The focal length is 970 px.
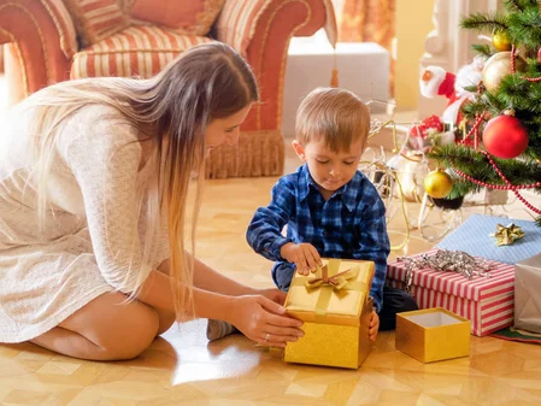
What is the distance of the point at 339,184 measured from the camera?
6.96 feet

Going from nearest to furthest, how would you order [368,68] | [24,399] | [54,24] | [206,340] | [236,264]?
[24,399] < [206,340] < [236,264] < [54,24] < [368,68]

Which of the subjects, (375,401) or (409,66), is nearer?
(375,401)

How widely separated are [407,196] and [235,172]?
73 centimetres

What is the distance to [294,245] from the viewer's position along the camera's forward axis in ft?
6.74

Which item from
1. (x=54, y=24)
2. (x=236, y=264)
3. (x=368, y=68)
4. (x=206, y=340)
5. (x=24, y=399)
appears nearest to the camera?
(x=24, y=399)

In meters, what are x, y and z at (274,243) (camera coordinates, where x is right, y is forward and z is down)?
(0.01, 2.08, 0.09)

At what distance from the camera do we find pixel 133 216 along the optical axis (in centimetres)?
183

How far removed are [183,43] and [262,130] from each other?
44 centimetres

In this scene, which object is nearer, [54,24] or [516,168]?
[516,168]

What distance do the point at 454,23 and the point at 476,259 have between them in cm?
184

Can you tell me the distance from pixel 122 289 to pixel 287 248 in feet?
1.22

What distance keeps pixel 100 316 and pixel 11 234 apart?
277 millimetres

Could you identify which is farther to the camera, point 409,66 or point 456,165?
point 409,66

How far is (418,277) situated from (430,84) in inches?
44.5

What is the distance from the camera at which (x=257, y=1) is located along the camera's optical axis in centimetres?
352

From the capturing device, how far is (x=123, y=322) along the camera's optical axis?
191 cm

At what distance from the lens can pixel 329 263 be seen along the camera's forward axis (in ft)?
6.68

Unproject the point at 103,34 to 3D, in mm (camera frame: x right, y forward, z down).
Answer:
(-617, 3568, -622)

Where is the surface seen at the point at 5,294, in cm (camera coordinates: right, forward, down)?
(-54, 197, 19)

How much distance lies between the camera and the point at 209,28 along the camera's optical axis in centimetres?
377

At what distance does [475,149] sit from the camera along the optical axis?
2.38m

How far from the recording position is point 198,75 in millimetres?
1773
